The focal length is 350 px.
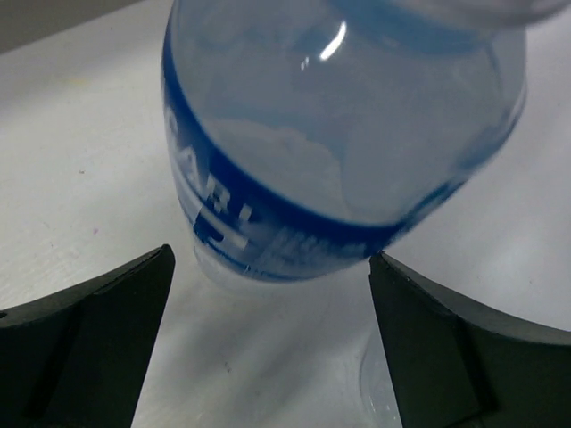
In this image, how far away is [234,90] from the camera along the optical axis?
22.8cm

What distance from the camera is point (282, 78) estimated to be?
0.771 ft

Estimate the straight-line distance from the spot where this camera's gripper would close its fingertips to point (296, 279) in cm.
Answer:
6.3

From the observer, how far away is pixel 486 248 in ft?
0.786

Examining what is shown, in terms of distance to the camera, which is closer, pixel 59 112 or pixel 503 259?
pixel 59 112

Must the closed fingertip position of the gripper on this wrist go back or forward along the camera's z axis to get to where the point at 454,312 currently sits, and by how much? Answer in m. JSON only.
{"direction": "back", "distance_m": 0.067}

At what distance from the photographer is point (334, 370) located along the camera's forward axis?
19.8cm

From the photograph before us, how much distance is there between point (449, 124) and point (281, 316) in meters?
0.187

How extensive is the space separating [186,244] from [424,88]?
206 mm

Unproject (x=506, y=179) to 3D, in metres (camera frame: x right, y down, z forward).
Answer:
(0.166, -0.027, 0.259)

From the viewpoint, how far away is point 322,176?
0.227 metres

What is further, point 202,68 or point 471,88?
point 471,88

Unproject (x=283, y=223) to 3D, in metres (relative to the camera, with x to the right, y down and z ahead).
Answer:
(-0.001, 0.004, 0.215)

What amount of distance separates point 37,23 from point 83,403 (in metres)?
0.236

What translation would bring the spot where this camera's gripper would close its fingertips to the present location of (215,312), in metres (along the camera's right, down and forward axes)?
(-0.032, 0.036, 0.044)

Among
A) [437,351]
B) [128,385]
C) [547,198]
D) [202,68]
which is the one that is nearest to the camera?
[437,351]

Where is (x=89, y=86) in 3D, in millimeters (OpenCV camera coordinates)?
(-119, -80, 212)

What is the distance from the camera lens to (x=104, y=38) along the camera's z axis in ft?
0.730

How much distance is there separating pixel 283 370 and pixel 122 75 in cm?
20.4

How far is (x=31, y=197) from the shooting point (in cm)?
18.9

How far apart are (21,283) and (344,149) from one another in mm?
199

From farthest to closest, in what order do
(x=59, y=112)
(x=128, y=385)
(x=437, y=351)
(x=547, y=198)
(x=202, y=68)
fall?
1. (x=547, y=198)
2. (x=202, y=68)
3. (x=59, y=112)
4. (x=128, y=385)
5. (x=437, y=351)

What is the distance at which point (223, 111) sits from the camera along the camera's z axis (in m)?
0.224

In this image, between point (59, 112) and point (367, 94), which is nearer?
point (59, 112)

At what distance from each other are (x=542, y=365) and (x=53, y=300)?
4.09 inches

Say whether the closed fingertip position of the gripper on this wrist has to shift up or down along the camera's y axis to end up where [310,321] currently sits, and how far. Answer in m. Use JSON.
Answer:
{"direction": "down", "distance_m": 0.043}

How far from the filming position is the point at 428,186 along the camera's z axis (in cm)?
24.2
